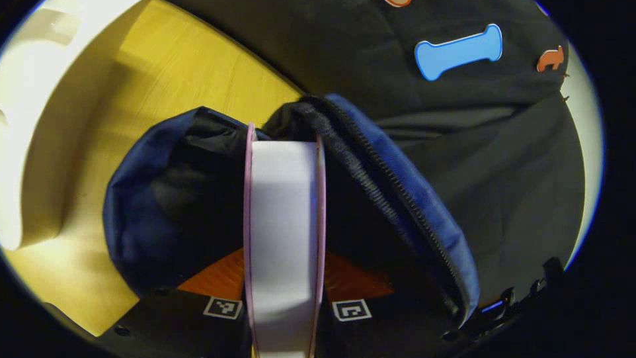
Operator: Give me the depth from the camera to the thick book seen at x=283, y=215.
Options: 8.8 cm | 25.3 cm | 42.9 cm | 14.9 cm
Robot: 8.8 cm
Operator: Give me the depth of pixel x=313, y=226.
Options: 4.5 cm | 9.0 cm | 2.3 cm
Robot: 9.0 cm
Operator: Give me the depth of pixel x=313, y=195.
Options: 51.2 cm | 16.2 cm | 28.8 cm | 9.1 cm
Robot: 9.1 cm
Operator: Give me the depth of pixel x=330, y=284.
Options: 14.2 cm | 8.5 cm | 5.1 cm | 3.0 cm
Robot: 8.5 cm
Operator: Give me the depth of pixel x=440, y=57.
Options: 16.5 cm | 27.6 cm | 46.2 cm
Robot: 27.6 cm
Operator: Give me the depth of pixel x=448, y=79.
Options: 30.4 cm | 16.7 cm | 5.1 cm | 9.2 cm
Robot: 30.4 cm
